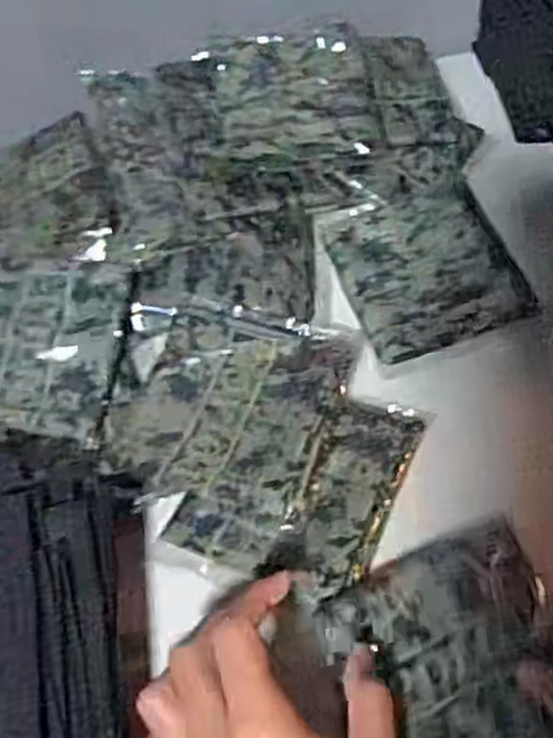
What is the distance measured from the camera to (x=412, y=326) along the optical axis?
56.0 centimetres

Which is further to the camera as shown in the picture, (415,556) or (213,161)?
(213,161)

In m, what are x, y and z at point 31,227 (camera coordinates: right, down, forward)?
(-0.158, -0.097, 0.592)

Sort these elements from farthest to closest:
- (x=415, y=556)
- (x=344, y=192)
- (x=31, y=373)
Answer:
(x=344, y=192) > (x=31, y=373) > (x=415, y=556)

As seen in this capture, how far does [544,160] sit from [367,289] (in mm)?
199

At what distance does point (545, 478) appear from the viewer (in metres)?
0.490

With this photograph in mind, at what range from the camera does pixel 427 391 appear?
0.537 m

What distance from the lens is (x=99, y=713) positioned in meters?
0.412

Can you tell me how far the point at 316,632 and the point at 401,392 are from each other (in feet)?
0.545

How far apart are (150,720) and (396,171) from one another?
1.313 ft

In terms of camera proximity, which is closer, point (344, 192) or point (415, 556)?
point (415, 556)

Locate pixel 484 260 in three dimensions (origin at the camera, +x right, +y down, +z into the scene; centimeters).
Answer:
(15.1, -7.9, 57.7)

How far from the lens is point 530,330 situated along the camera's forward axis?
539mm

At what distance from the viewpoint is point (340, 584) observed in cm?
46.0

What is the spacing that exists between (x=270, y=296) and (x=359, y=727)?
0.953 feet

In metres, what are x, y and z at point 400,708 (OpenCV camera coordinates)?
(0.065, 0.171, 0.423)

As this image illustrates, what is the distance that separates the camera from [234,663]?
0.385 meters

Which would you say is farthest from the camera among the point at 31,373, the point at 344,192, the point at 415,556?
the point at 344,192

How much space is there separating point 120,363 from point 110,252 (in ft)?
0.252

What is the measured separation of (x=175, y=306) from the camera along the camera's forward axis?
0.571 meters

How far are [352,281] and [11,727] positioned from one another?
1.088 feet

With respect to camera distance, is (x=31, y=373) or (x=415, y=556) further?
(x=31, y=373)

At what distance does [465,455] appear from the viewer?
51.1cm
